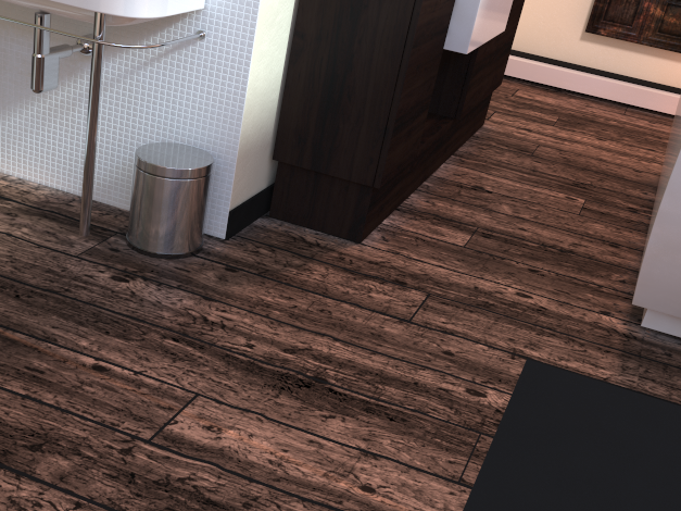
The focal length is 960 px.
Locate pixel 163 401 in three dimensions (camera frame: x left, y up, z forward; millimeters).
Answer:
(384, -317, 2098)

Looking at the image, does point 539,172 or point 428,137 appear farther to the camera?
point 539,172

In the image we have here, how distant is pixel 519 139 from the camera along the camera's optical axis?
4.49 m

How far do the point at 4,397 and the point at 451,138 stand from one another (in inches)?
93.1

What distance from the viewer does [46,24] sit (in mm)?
2534

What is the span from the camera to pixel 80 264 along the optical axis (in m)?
2.62

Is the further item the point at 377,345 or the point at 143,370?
the point at 377,345

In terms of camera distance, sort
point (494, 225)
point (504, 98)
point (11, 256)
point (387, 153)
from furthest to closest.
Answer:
point (504, 98), point (494, 225), point (387, 153), point (11, 256)

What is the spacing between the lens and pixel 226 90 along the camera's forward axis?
272 centimetres

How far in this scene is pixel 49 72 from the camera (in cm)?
261

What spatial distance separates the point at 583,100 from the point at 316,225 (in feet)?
9.57

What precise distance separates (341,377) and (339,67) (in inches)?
39.5

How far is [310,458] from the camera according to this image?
2.00 m

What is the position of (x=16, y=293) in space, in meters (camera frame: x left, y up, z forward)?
(0.81, -0.09, 2.42)

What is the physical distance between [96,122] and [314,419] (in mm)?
1006

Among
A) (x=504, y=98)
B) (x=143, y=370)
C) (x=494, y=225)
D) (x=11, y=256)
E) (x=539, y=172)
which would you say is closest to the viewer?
(x=143, y=370)

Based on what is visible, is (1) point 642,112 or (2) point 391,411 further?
(1) point 642,112

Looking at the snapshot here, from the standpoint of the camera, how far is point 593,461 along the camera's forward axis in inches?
29.3

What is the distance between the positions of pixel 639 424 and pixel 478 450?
4.43 ft

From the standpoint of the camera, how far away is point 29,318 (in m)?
2.32

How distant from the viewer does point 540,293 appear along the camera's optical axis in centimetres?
293

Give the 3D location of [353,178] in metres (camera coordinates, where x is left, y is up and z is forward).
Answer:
(-0.04, 0.24, 2.96)

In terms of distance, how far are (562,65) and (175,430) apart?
423cm
